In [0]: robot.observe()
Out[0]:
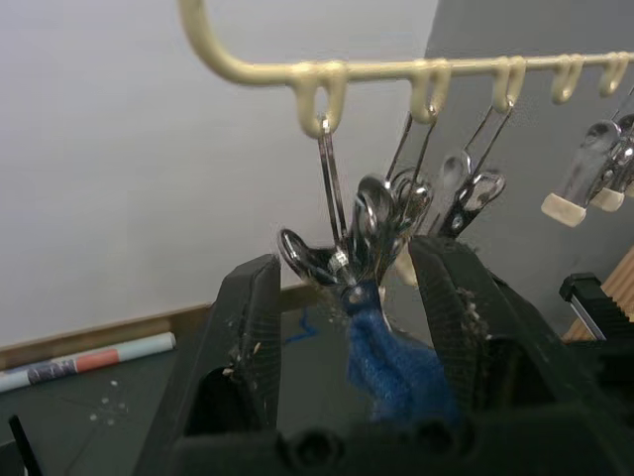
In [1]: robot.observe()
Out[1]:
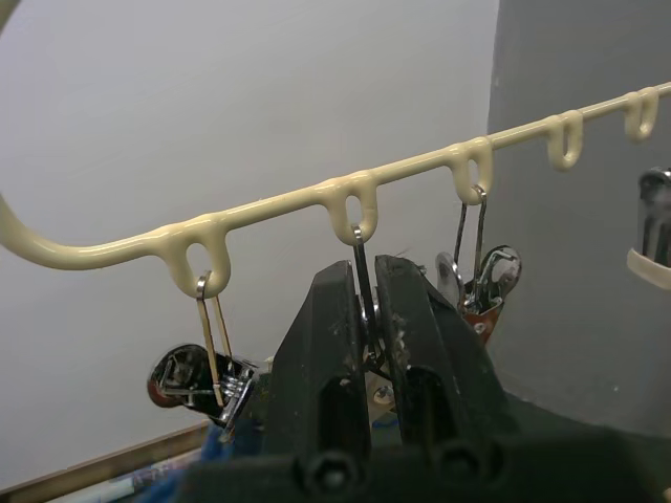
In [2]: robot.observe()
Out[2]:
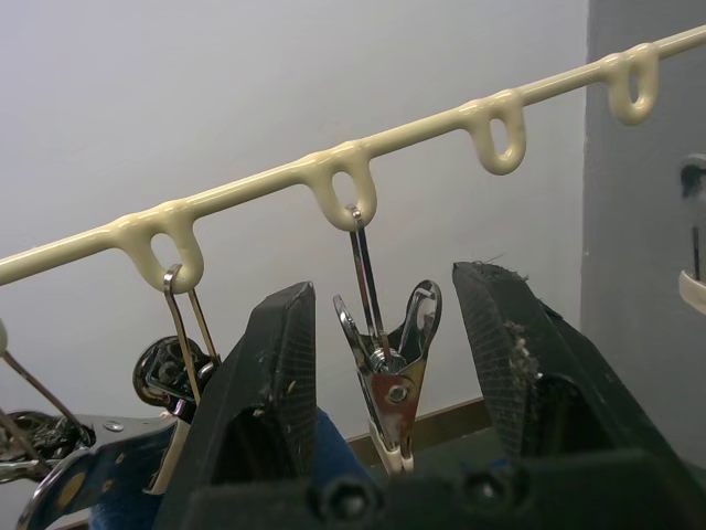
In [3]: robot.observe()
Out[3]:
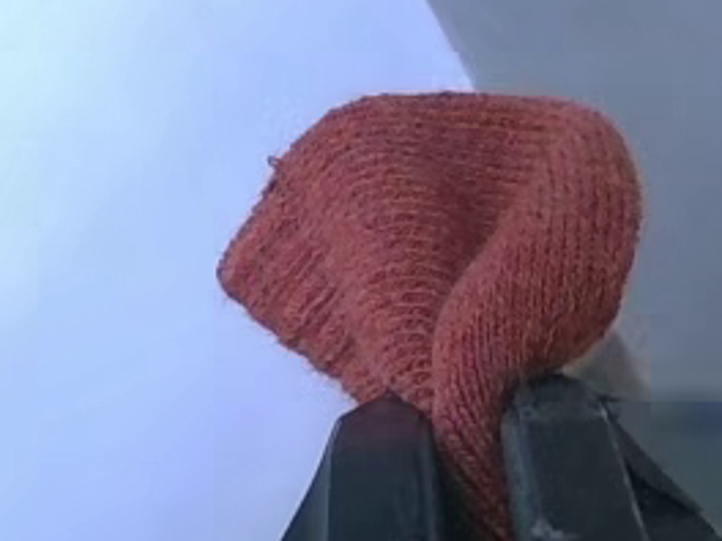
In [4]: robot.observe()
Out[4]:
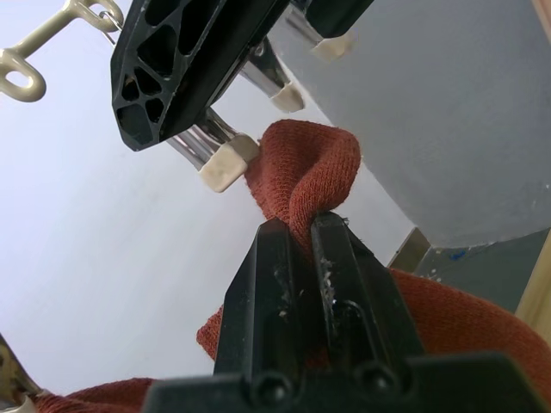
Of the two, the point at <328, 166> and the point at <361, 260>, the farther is the point at <328, 166>.
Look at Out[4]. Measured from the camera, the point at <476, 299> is 9.4 cm away.
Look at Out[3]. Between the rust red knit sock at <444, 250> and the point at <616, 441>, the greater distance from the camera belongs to the rust red knit sock at <444, 250>.
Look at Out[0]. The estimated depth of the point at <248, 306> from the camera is 7.8 cm.
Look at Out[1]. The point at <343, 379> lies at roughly 6.6 cm from the camera.
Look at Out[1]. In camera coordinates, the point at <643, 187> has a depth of 17.5 cm.
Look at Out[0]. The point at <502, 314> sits 7.0 cm from the camera.
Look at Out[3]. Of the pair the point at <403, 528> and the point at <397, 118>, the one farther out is the point at <397, 118>.
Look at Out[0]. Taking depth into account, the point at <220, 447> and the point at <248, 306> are 2.6 cm apart.
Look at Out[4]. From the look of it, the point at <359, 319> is 6.2 cm from the camera.
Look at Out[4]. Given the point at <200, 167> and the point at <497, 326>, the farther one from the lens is the point at <200, 167>.
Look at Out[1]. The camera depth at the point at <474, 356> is 6.8 cm.
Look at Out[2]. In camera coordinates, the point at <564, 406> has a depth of 6.6 cm.
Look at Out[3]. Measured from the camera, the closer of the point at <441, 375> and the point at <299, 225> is the point at <441, 375>.
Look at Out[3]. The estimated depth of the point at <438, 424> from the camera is 8.8 cm.
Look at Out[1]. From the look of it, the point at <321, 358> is 6.9 cm from the camera.
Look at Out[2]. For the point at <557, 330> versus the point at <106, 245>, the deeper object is the point at <106, 245>.
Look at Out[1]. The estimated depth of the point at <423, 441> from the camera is 6.2 cm.
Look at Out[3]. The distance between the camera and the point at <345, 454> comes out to 8.4 cm.
